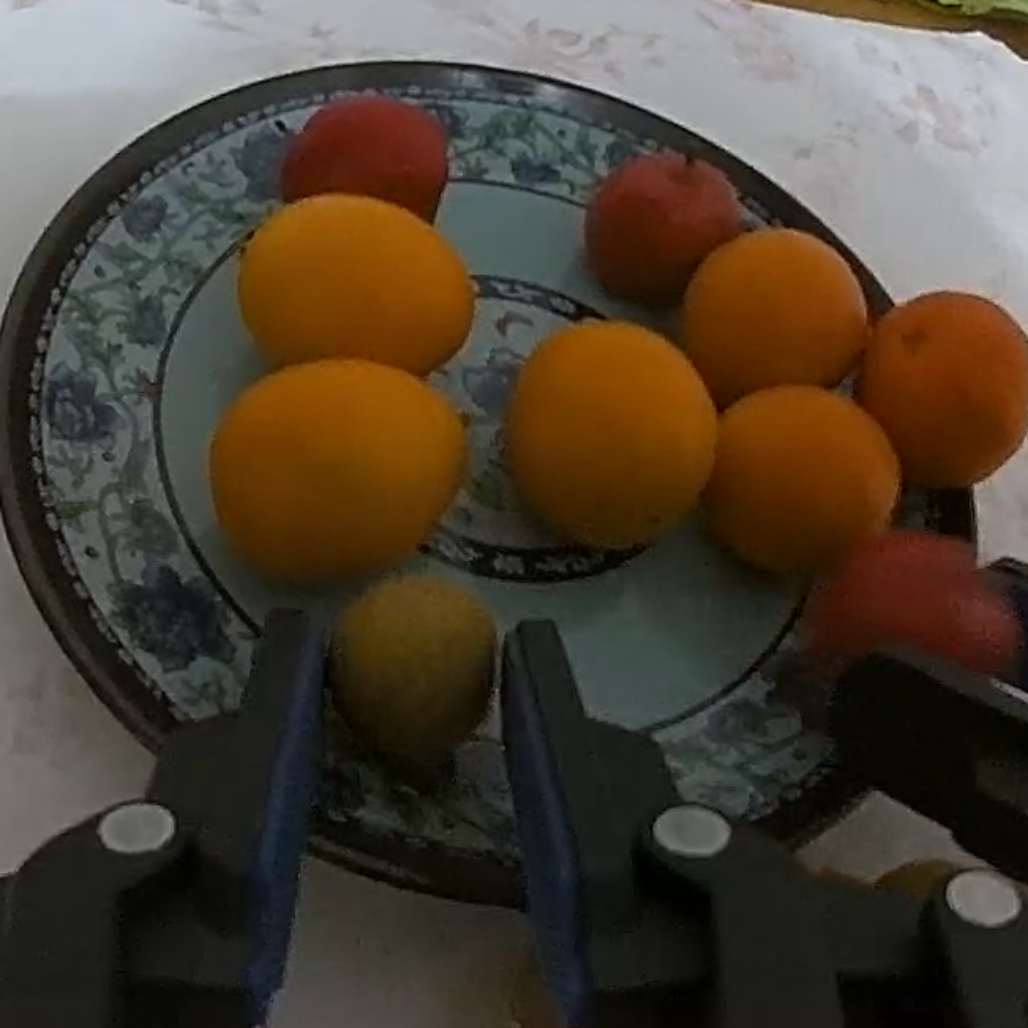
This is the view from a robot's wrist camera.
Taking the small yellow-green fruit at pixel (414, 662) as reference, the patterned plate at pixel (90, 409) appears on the left side in the photo.
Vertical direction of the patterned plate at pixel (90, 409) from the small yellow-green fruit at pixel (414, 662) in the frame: up
